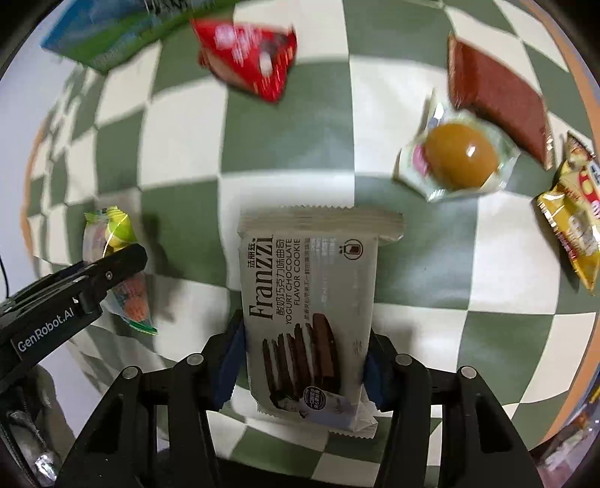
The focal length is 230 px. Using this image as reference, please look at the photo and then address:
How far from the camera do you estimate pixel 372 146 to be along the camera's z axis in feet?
0.350

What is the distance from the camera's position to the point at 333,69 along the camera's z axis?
10.3cm

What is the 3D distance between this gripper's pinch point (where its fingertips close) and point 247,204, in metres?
0.072

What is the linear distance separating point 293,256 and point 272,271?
0.011 metres

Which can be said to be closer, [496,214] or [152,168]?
[496,214]

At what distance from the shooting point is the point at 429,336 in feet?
0.369

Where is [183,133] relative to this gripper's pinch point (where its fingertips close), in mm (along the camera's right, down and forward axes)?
(-82, -120, 3)

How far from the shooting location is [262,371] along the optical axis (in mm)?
97

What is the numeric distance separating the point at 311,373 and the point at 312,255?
0.048m

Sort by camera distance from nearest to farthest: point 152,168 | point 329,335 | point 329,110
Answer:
point 329,335 → point 329,110 → point 152,168

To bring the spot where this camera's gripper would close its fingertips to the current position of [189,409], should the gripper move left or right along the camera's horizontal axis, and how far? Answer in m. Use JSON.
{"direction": "left", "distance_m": 0.033}

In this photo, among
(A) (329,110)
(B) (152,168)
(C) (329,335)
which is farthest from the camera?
(B) (152,168)

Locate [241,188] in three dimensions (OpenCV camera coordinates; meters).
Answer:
(-0.033, -0.038, 0.129)

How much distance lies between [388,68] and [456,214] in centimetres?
9.1

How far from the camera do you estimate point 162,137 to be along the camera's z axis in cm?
13.6

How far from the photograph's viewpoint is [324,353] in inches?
3.30

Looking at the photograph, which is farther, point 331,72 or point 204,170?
point 204,170

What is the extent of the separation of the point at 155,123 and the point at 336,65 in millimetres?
140

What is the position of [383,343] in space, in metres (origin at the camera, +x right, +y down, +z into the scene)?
(0.034, 0.036, 0.084)

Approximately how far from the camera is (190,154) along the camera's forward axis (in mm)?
133

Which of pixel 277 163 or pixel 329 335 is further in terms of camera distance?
pixel 277 163

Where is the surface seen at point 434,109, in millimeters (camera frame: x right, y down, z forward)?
(71, -75, 89)

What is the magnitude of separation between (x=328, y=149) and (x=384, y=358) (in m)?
0.103

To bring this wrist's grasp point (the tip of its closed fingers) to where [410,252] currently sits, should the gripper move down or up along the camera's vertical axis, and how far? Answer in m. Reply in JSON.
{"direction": "up", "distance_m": 0.037}

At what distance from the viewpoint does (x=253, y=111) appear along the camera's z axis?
0.119 m

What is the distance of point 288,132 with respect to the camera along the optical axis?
0.117 meters

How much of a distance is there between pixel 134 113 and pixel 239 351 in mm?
213
